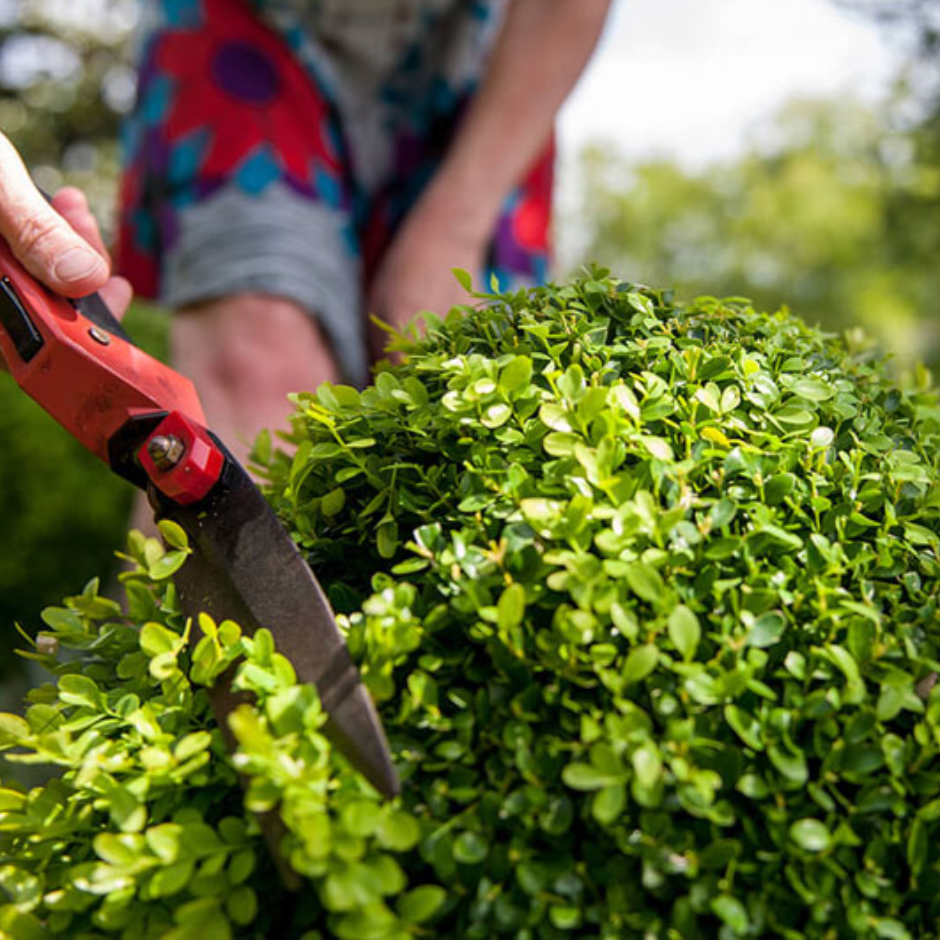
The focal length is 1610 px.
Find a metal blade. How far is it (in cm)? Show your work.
Position in the image: (278, 604)
Edge pixels: (204, 498), (395, 792)
Size in the image = √((395 − 204)² + (792 − 498)²) = 351 px
Actual size ≈ 12.8 cm
Depth = focal length × actual size ÷ size in the image = 1610 × 12.8 ÷ 351 = 58.7 cm
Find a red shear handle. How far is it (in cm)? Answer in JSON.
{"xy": [94, 376], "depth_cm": 63.4}
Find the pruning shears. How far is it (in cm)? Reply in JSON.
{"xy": [177, 484], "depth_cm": 61.1}
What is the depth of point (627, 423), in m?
0.582
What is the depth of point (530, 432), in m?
0.591
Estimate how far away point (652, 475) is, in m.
0.574
